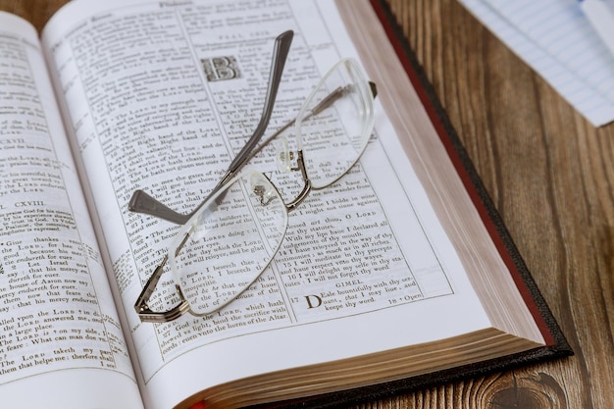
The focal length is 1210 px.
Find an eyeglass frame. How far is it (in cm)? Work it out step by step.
Position in the image: (230, 178)
Endpoints: (134, 309), (346, 58)
Apparent span = sqrt((346 - 134)**2 + (309 - 58)**2) = 329 px
Real span ~ 12.7 cm
Depth = focal length * real span / apparent span = 1210 * 12.7 / 329 = 46.7 cm
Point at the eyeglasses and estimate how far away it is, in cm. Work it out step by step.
Position in the image: (254, 198)
Endpoints: (152, 322), (362, 75)
Apparent span = sqrt((362 - 152)**2 + (322 - 75)**2) = 324 px
Real span ~ 12.8 cm
Depth = focal length * real span / apparent span = 1210 * 12.8 / 324 = 47.8 cm
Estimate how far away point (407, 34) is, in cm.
58.6
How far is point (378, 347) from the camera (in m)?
0.45
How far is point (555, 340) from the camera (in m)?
0.47
